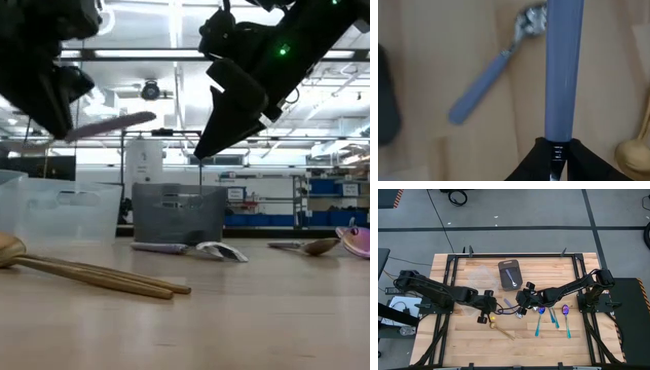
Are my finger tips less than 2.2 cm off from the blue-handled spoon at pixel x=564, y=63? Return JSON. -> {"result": false}
